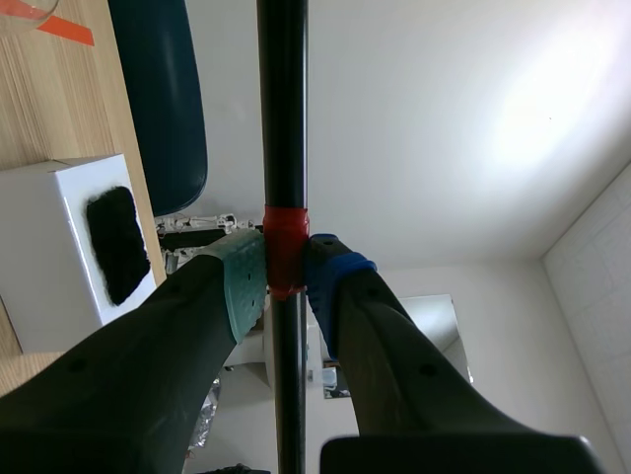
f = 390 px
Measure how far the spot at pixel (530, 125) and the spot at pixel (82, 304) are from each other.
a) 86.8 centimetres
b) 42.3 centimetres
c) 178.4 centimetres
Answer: c
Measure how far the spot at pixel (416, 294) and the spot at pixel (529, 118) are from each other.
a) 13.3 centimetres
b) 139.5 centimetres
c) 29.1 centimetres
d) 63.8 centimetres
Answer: b
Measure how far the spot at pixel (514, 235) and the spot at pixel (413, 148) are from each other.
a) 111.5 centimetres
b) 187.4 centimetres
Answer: a
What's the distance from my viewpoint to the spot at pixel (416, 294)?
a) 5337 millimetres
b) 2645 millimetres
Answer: b
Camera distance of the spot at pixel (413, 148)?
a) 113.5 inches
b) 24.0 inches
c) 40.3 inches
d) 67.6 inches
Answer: d
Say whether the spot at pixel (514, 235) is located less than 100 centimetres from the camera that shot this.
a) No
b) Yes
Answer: a
